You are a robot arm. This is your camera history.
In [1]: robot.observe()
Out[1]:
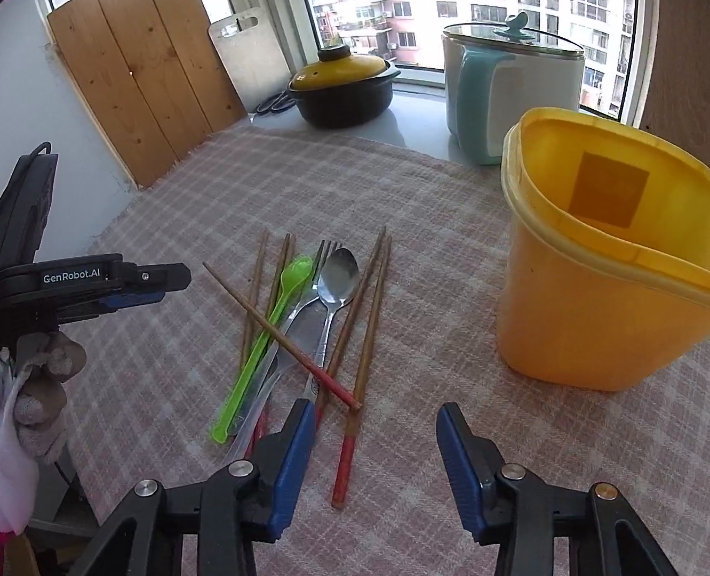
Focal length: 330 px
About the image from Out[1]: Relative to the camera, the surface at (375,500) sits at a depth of 17.0cm.
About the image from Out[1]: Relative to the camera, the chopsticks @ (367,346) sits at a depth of 23.2cm.
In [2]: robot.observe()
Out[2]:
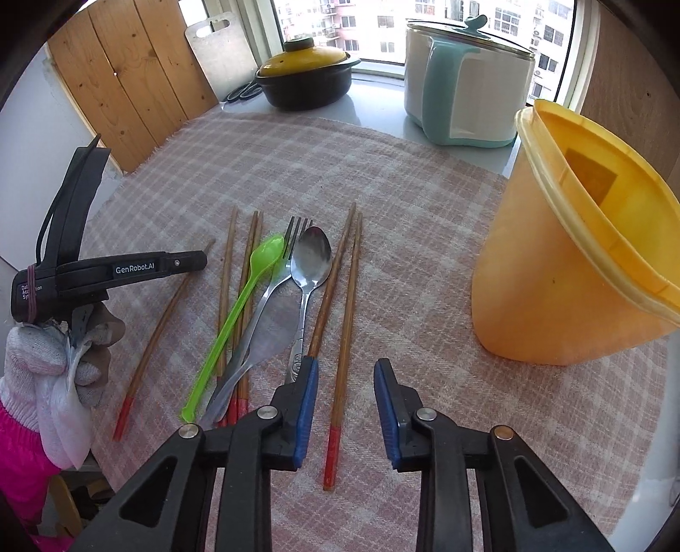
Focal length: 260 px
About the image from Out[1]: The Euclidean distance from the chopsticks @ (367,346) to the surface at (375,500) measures 10.8cm.
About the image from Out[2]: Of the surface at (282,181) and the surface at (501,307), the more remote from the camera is the surface at (282,181).
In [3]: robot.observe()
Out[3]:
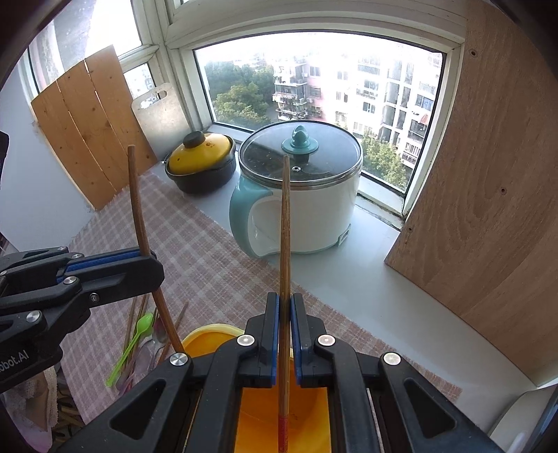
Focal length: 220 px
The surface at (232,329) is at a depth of 15.5cm.
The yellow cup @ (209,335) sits 15.6cm from the camera.
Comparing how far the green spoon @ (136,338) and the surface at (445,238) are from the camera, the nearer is the surface at (445,238).
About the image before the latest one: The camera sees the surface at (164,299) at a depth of 22.0cm.
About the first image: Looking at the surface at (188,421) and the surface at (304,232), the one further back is the surface at (304,232).
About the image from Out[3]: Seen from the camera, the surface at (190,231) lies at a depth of 39.5cm.
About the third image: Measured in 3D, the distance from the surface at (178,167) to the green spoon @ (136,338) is 34.0cm.
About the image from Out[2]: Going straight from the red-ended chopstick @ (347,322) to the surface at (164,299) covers 18.7cm.
